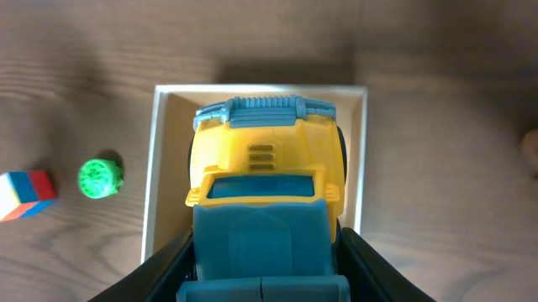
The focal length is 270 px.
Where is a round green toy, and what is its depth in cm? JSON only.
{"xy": [99, 174], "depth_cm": 35.4}
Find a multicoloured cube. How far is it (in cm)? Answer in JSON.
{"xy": [27, 190], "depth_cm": 36.9}
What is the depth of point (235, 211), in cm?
7.5
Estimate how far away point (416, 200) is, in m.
0.29
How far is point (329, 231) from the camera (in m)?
0.07
